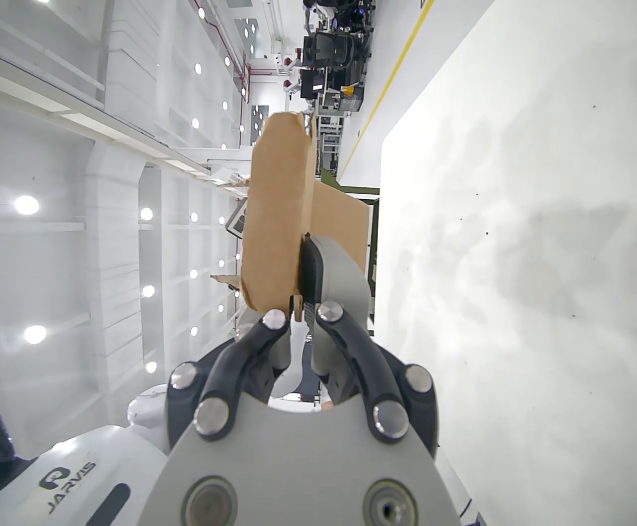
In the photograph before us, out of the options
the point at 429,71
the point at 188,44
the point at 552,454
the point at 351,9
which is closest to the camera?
the point at 552,454

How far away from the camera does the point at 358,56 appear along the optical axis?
2.963 meters

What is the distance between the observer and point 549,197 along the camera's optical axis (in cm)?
18.8

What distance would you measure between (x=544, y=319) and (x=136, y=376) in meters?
5.458

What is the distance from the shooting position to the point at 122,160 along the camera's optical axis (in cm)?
402.5

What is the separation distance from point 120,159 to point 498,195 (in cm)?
542.5

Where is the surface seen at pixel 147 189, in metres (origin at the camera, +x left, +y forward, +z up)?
(3.310, 4.623, 1.270)

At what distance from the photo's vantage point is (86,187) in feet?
11.978

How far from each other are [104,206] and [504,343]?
517.7cm

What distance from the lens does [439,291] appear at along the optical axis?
36.8 cm

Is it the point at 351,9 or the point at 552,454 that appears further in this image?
the point at 351,9

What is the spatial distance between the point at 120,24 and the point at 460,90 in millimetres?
5667

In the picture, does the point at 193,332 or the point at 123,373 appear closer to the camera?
the point at 123,373

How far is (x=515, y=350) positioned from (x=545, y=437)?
0.243 feet

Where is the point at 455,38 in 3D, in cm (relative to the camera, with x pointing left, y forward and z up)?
(-78.9, 120.2, 118.5)

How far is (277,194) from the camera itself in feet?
0.333

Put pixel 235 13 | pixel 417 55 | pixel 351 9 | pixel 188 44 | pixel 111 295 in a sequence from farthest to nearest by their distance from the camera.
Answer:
1. pixel 235 13
2. pixel 188 44
3. pixel 111 295
4. pixel 351 9
5. pixel 417 55

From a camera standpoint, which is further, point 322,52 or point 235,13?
point 235,13

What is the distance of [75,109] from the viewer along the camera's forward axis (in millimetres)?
2783

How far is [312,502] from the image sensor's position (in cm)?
4.3

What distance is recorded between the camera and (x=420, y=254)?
1.410 ft

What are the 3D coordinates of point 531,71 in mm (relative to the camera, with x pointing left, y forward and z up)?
(-205, 198, 169)

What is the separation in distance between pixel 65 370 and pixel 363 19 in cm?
626.5
